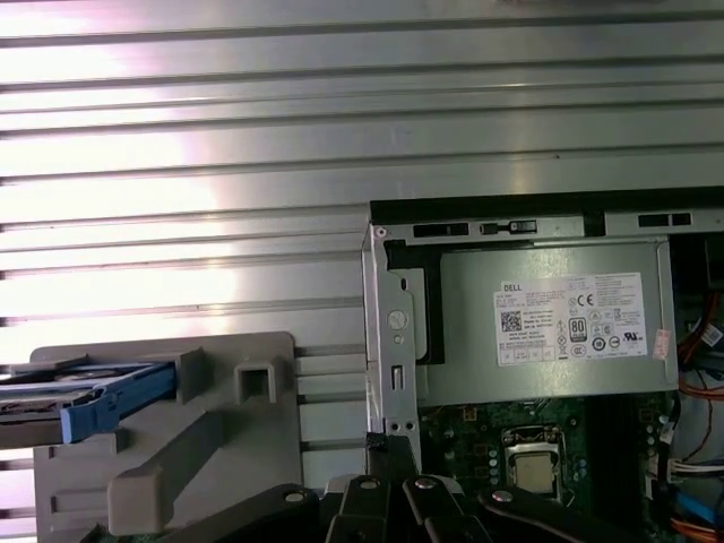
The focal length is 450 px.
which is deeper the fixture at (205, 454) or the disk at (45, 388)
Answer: the fixture
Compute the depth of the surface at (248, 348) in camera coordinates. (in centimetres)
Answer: about 37.2 centimetres
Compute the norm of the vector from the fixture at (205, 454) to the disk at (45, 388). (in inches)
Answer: about 4.8 inches
